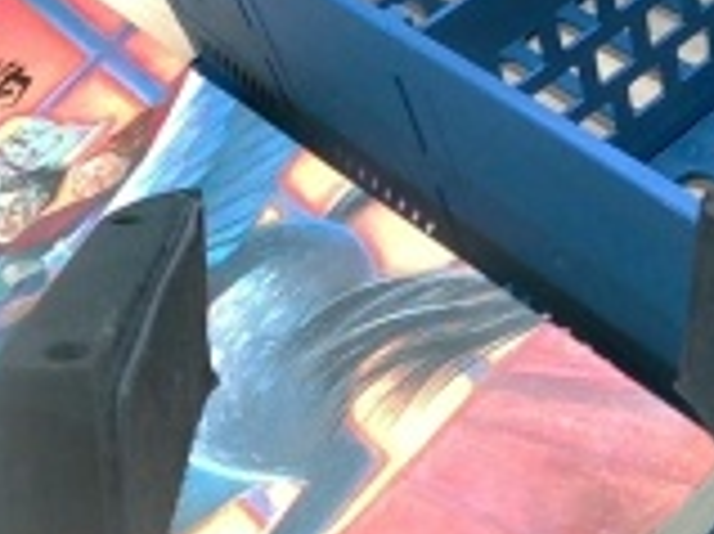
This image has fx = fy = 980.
- The surface at (675, 473) and the surface at (240, 468): which is further from the camera? Tell me briefly.
- Farther: the surface at (240, 468)
- What's nearer the camera in this picture, the surface at (20, 91) or the surface at (648, 311)? Tell me briefly.
- The surface at (648, 311) is in front.
- If you measured from the camera, would the surface at (190, 56) or the surface at (563, 374) be closer? Tell me briefly.
- Looks like the surface at (563, 374).
- Work out how far the surface at (559, 473) is from the camera's viewpoint. Tell me briefly.
- That's 15.1 centimeters.
- How far would I have to move to get from the surface at (240, 468) to the surface at (675, 473) in a straight line? Tell me briefly.
- Straight line: 7.2 centimeters.
